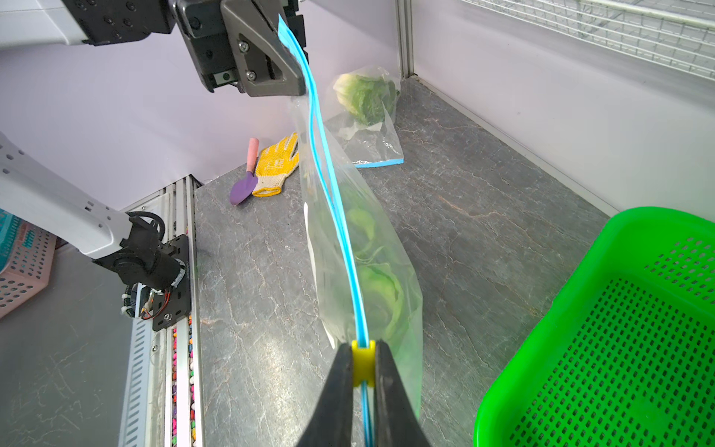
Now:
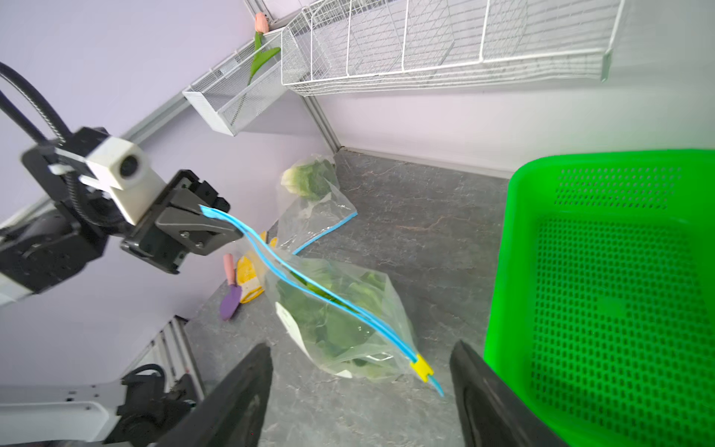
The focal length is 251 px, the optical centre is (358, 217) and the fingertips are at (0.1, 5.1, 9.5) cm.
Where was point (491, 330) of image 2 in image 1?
[507, 372]
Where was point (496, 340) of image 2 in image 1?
[510, 385]
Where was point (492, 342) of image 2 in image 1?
[504, 384]
